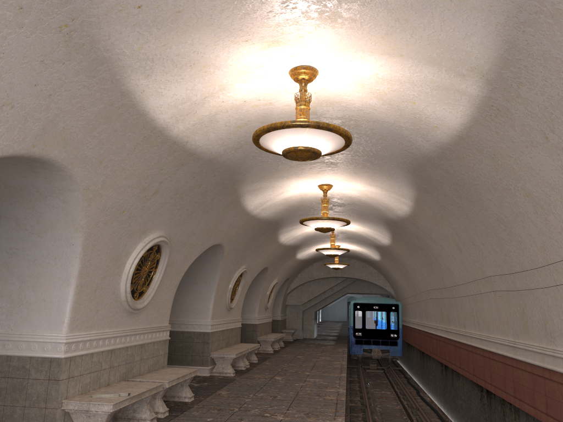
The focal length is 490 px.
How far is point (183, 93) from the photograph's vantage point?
16.2 feet

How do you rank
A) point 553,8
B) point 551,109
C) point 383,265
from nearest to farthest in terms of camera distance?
point 553,8
point 551,109
point 383,265

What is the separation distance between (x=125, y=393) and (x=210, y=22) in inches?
172

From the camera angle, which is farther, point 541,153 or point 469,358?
point 469,358

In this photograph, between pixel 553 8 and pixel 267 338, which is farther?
pixel 267 338

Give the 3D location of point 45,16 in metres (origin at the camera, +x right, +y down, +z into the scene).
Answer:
(-1.58, -1.31, 3.28)

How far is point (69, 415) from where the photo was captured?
5618 mm

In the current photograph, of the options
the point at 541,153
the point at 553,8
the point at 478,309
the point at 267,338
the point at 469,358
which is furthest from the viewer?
the point at 267,338

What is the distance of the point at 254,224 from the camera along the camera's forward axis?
1107 cm

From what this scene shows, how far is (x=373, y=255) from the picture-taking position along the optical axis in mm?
19029

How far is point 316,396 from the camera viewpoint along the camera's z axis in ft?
29.5

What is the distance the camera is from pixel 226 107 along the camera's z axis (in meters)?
5.58

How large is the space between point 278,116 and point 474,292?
17.2 ft

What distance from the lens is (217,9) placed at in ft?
12.8

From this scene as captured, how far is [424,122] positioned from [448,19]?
1.96 meters

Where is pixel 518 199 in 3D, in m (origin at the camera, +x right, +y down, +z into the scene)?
(2.62, -0.13, 5.38)

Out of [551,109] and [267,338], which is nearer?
[551,109]

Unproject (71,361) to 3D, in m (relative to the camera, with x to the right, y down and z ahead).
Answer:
(-2.44, 1.75, 5.65)

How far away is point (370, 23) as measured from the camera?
4061mm

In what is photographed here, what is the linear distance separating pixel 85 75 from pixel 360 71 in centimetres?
259

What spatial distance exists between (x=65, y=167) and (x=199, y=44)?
1.73 metres

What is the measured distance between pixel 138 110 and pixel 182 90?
0.48m

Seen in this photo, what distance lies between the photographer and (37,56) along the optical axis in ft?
11.5
